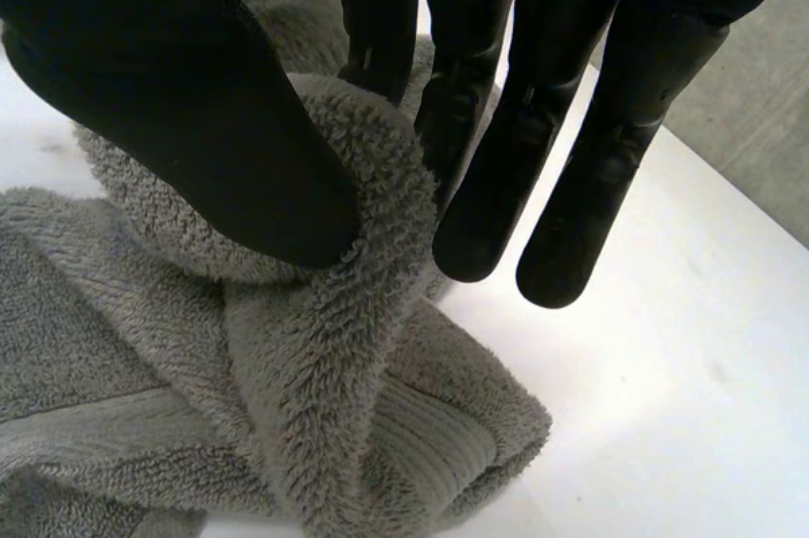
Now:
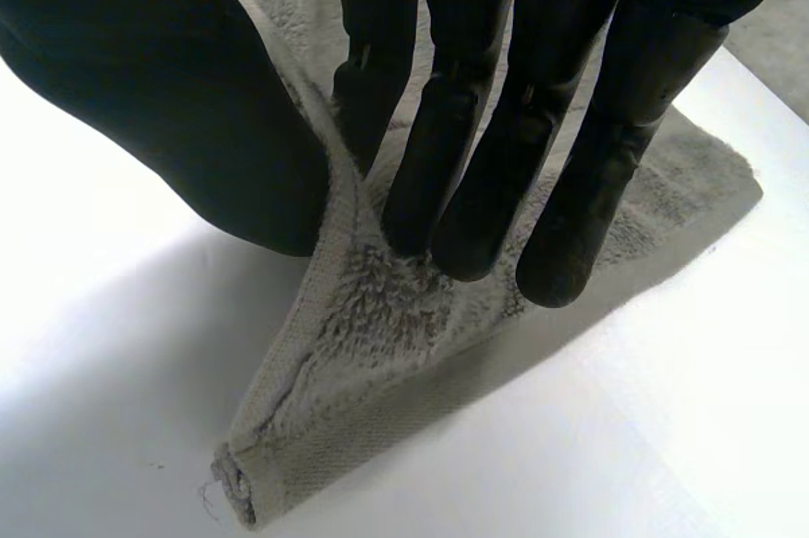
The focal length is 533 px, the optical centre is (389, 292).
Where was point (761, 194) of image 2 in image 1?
out of view
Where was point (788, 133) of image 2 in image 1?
out of view
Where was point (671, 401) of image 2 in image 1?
out of view
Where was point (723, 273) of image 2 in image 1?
out of view
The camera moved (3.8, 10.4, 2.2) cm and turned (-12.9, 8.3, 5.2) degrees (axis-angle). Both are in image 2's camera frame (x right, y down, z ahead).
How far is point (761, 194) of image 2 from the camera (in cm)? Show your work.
In image 1: out of view, so can't triangulate
Depth ≈ 45.3 cm
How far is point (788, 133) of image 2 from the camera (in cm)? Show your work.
In image 1: out of view, so can't triangulate
Depth ≈ 52.2 cm
